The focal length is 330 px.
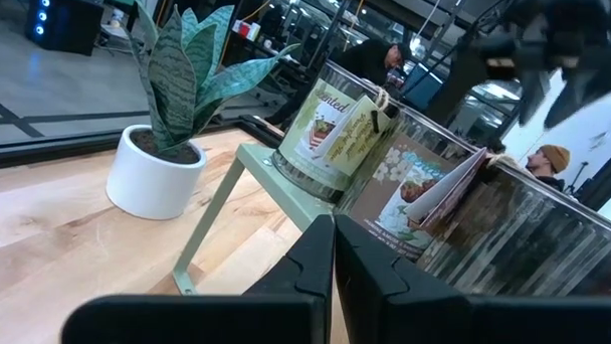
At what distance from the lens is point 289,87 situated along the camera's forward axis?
12.428ft

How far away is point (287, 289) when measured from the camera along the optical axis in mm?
60

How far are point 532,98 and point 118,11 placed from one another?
14.036 ft

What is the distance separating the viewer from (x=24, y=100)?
1.89 metres

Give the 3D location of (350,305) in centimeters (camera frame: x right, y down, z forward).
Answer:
(1.1, 3.4, 8.2)

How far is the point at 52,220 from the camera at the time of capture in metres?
0.29

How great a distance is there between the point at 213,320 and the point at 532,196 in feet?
0.53

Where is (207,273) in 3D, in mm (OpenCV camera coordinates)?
(-100, 103, 331)

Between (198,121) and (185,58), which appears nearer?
(185,58)

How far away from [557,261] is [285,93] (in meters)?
3.81

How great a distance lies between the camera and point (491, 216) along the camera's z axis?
0.537 ft

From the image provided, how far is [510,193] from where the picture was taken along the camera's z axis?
0.16 meters

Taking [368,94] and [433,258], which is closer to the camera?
[433,258]

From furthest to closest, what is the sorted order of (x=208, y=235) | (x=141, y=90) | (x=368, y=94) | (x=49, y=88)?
1. (x=141, y=90)
2. (x=49, y=88)
3. (x=208, y=235)
4. (x=368, y=94)

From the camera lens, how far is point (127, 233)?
0.33 metres

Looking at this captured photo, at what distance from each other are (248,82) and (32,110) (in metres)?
2.15

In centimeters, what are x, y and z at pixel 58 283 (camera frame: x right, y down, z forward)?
(-19.3, 8.7, 25.0)

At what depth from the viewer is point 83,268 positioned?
0.27m

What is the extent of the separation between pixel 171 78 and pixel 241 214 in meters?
0.21

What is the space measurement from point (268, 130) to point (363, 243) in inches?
29.05

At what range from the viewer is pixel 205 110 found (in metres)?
0.34

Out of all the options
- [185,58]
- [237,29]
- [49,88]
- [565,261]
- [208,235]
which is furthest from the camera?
[237,29]
